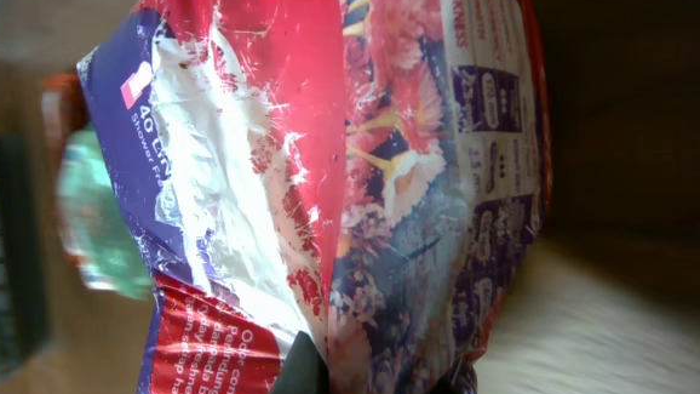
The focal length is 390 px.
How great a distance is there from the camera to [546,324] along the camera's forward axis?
109 millimetres

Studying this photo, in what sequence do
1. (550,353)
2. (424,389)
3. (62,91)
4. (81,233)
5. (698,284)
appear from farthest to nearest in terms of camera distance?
1. (62,91)
2. (81,233)
3. (550,353)
4. (698,284)
5. (424,389)

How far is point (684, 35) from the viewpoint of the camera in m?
0.085

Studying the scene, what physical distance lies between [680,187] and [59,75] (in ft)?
1.403

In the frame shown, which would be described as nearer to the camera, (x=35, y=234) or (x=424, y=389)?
(x=424, y=389)

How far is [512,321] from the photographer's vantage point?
0.115 m

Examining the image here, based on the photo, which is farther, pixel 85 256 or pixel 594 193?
pixel 85 256

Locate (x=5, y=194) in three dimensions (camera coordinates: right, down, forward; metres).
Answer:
(-0.450, -0.003, 0.506)

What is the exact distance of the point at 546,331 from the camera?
10.9 centimetres

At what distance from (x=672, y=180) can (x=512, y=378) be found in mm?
69

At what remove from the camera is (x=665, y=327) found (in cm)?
9.2

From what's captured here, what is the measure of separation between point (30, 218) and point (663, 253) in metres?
0.669

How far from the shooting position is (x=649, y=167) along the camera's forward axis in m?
0.090

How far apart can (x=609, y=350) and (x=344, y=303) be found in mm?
78

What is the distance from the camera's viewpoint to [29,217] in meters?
0.526

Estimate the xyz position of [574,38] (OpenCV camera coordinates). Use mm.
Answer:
(56, -39, 97)

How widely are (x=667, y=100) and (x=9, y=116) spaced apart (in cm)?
78.3

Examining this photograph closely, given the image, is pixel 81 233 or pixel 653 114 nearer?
pixel 653 114

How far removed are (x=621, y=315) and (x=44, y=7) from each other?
532 millimetres

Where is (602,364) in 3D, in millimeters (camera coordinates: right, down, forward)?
(66, 44, 101)

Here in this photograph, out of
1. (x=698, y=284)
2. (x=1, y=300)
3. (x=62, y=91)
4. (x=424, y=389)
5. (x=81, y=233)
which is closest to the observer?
(x=424, y=389)

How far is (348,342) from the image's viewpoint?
6.5 centimetres

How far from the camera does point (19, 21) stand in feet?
1.561
